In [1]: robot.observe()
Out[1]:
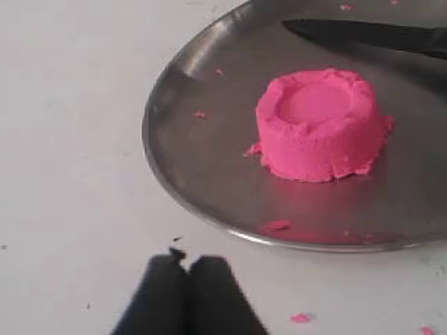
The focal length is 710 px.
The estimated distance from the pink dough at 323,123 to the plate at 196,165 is three inches.
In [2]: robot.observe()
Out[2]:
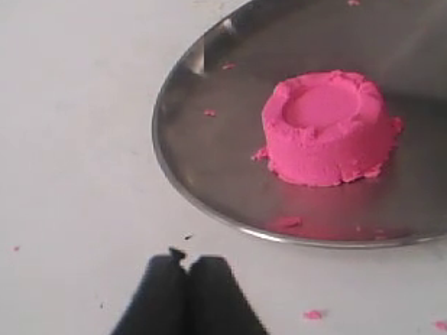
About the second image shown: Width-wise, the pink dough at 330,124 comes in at three inches.
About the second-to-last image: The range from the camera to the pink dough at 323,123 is fourteen inches.
